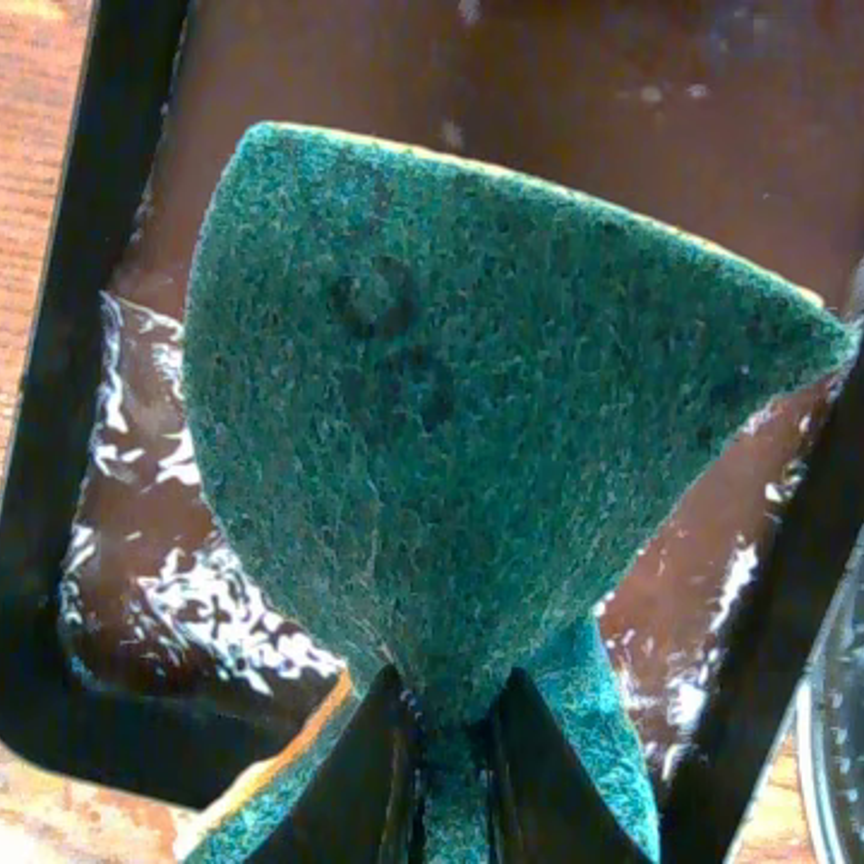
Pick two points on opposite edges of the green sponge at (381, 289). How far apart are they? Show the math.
Real size ~ 6.2 cm
Edge pixels: (237, 147), (640, 545)
Size in pixels = sqrt((640 - 237)**2 + (545 - 147)**2) = 566 px
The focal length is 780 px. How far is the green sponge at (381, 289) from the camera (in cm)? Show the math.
Depth = focal length * real size / size in pixels = 780 * 6.2 / 566 = 8.5 cm
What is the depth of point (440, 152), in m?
0.188
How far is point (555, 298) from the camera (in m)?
0.078
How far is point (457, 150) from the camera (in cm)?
18.8
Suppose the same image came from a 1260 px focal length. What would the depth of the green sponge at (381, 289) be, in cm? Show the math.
Depth = focal length * real size / size in pixels = 1260 * 6.2 / 566 = 13.8 cm
